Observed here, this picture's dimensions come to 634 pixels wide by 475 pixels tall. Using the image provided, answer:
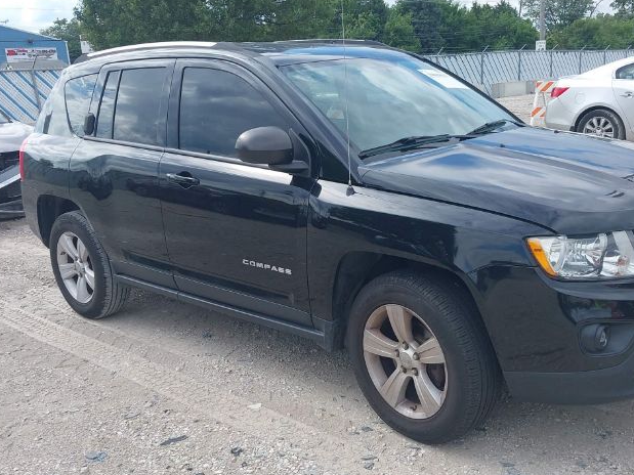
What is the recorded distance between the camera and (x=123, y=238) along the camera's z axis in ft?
16.2

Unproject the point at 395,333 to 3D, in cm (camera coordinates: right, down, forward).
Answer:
(37, 45, 345)

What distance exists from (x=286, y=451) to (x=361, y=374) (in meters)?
0.52

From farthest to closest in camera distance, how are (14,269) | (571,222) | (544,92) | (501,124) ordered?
(544,92) > (14,269) > (501,124) > (571,222)

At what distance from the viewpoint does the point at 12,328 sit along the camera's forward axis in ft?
18.4

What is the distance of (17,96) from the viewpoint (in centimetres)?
1958

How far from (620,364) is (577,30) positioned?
252 feet

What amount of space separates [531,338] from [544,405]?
975 mm

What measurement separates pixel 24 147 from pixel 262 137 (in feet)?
9.71

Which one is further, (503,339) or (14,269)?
(14,269)

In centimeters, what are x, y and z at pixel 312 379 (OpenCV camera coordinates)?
(-2, 84, 435)

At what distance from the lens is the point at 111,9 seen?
27.4 meters

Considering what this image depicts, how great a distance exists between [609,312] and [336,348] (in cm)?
148

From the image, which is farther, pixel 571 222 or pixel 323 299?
pixel 323 299

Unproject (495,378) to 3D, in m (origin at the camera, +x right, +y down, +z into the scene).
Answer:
(0.79, 0.63, 3.24)

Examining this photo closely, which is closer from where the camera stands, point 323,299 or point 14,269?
point 323,299

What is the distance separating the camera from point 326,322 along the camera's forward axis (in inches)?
150

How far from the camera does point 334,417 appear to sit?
3.88 meters

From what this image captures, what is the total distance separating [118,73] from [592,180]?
3239 millimetres

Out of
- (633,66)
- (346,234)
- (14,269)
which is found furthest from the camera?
(633,66)

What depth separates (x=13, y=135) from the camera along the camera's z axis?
971 cm

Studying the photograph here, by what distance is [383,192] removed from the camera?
3428mm

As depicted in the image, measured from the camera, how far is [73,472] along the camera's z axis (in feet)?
11.7
